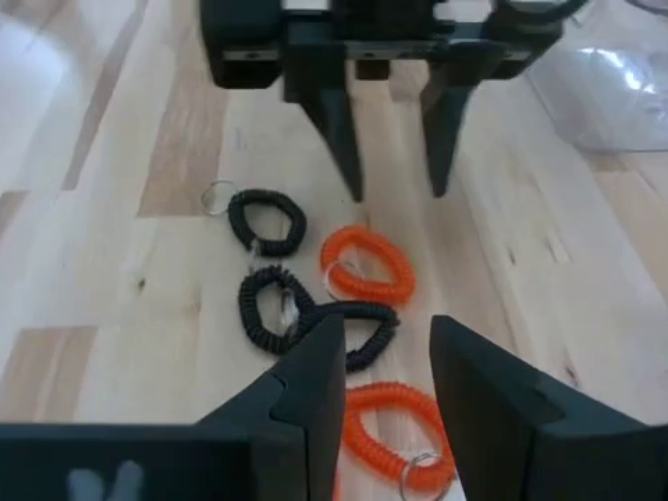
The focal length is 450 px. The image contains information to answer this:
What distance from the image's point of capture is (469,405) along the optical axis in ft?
0.261

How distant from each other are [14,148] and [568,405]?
0.366 metres

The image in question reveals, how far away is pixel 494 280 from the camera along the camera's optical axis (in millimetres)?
256

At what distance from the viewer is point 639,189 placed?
304 mm

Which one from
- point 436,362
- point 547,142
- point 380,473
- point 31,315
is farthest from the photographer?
point 547,142

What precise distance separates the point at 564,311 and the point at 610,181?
123 mm

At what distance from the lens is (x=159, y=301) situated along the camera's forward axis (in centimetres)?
24.2

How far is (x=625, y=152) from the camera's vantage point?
0.329 metres

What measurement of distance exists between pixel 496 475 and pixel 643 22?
0.553 metres

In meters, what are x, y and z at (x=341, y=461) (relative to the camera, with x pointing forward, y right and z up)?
(0.195, 0.003, -0.091)

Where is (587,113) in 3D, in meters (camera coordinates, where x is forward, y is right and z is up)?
(0.356, 0.203, 0.110)

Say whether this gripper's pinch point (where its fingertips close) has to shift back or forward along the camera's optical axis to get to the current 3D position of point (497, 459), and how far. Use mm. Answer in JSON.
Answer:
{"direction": "back", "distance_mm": 40}

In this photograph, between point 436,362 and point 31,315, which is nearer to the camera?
point 436,362

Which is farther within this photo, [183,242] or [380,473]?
[183,242]

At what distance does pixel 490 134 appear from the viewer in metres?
0.337

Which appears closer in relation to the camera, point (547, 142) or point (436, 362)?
point (436, 362)

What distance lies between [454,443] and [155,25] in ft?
1.482

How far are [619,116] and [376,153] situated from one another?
0.207m

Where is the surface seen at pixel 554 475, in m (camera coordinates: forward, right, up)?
(0.054, 0.027, -0.027)

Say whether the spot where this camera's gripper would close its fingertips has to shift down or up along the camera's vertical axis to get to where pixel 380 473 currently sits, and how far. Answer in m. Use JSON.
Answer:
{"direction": "down", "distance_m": 0.076}

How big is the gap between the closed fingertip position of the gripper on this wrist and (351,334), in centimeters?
12.6

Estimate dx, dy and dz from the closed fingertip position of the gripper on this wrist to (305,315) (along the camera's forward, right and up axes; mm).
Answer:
(119, -27, -13)

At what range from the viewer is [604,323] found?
9.45 inches

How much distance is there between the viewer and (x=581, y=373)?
0.222 m

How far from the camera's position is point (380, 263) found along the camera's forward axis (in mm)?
261

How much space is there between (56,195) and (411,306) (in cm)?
22.9

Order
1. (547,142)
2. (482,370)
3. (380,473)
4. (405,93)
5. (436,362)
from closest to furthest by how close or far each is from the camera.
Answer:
(482,370) < (436,362) < (380,473) < (547,142) < (405,93)
